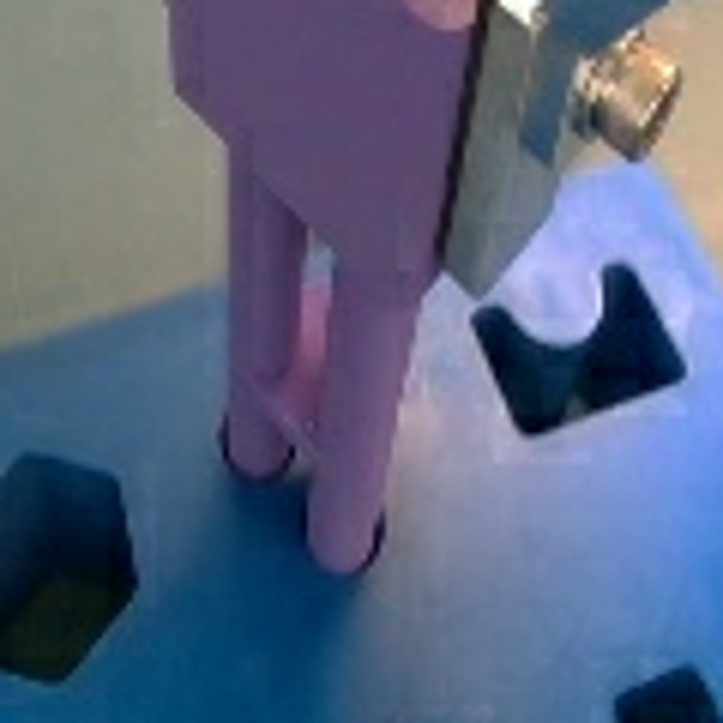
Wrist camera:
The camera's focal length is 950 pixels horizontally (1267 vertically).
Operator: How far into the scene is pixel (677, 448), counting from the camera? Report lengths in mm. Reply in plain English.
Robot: Maybe 243 mm.
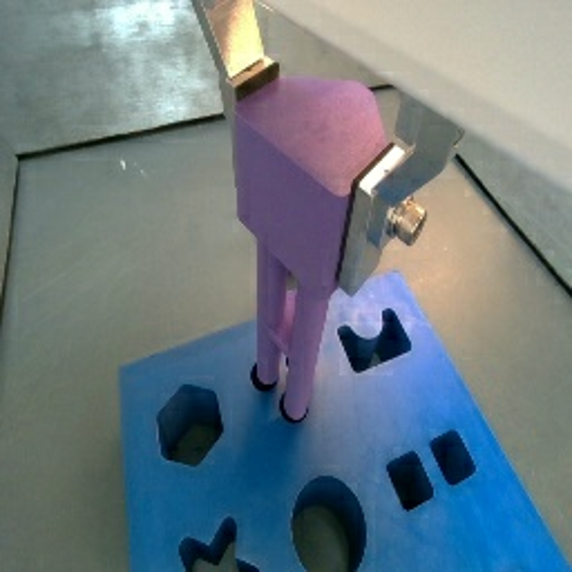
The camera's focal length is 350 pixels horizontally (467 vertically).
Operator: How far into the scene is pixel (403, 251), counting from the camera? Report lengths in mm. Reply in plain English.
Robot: Maybe 378 mm.
